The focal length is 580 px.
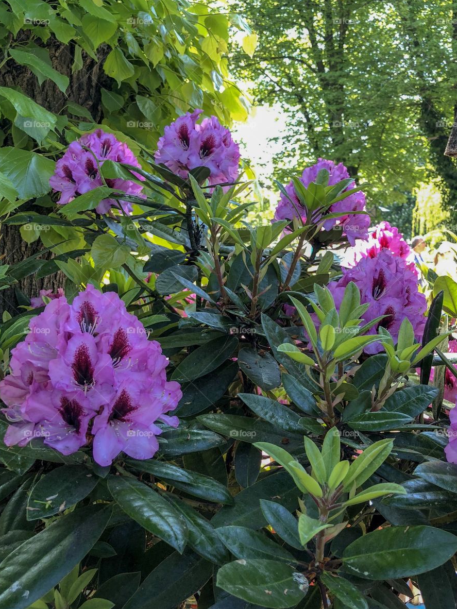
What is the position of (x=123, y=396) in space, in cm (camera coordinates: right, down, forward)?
(-10, 9, 55)

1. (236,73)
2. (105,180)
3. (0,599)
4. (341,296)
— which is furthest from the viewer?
(236,73)

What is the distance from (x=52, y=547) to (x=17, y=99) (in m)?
1.11

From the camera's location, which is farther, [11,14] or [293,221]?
[11,14]

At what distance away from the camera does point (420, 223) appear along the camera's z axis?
49.4 ft

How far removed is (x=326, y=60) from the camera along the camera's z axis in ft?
37.1

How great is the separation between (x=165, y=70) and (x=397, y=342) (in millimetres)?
1567

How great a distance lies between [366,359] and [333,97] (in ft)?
37.1

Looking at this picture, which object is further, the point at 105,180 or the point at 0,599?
the point at 105,180

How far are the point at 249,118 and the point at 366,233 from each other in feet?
4.80

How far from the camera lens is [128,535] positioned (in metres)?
0.68

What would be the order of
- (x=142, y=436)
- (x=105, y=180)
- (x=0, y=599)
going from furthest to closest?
(x=105, y=180) → (x=142, y=436) → (x=0, y=599)

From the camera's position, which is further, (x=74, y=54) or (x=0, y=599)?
(x=74, y=54)

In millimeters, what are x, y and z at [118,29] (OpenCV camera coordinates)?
(-351, -876, 1835)

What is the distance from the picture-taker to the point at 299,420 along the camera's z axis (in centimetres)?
59

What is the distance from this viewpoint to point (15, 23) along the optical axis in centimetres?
152

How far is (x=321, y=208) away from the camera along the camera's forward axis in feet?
2.90

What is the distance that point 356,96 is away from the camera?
1112 cm

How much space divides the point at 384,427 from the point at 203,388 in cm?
28

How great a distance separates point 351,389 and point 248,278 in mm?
274

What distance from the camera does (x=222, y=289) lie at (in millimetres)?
789

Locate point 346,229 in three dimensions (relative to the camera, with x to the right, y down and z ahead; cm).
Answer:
(20, -13, 98)

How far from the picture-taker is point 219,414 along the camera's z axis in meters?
0.66
